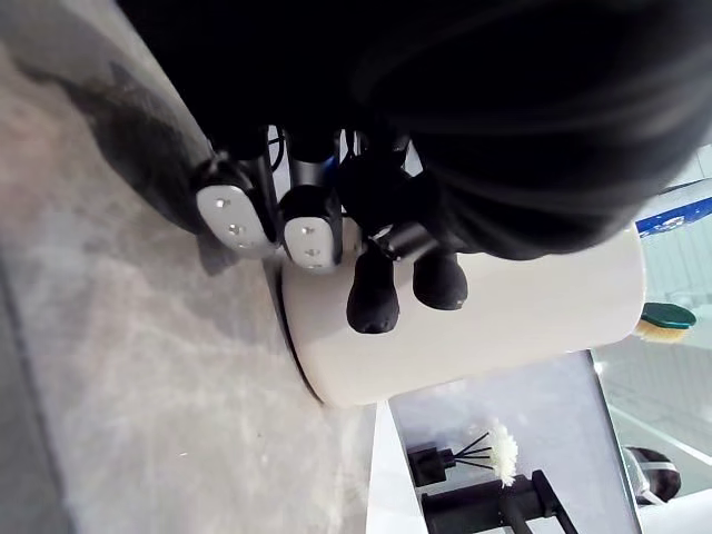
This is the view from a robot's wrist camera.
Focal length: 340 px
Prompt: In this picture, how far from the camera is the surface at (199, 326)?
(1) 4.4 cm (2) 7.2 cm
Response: 2

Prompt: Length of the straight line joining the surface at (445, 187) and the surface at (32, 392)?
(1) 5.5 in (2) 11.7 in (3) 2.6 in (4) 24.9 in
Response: 3

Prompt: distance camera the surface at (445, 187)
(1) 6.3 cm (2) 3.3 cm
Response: 1

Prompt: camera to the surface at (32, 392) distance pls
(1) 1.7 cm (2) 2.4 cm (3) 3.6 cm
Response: 3

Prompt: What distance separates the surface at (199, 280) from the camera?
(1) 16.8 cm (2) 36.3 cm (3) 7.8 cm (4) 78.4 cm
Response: 3

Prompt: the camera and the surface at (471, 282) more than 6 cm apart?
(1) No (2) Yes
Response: 2

